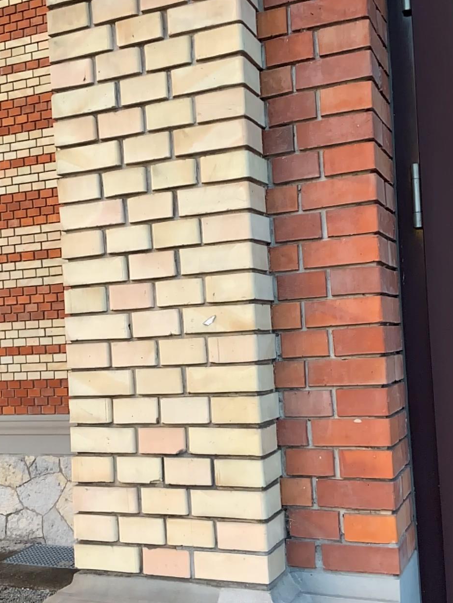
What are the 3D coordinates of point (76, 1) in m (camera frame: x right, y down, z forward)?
(-0.37, -0.74, 1.92)

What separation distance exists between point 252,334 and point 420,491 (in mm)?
587

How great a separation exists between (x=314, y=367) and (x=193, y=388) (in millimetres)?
285

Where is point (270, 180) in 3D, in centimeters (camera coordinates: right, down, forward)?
(11, -29, 187)

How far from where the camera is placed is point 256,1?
187cm

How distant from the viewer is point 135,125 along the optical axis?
185 cm

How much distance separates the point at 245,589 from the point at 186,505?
0.74 ft

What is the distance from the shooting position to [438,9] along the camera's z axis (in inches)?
76.5

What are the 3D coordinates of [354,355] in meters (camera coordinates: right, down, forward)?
(0.29, 0.12, 1.78)

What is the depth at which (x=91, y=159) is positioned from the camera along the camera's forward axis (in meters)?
1.89

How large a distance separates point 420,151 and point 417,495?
33.6 inches

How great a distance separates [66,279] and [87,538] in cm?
64

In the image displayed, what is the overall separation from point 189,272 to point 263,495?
0.53 metres

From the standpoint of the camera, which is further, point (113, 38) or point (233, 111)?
point (113, 38)

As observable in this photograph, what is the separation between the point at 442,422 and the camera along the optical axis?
76.2 inches

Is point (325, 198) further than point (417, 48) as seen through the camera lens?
No

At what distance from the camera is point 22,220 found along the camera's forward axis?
1992mm

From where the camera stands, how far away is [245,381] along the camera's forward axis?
1761mm

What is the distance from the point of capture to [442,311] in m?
1.93

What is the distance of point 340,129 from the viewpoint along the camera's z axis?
5.92ft

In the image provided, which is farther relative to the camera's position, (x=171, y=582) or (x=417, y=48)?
(x=417, y=48)
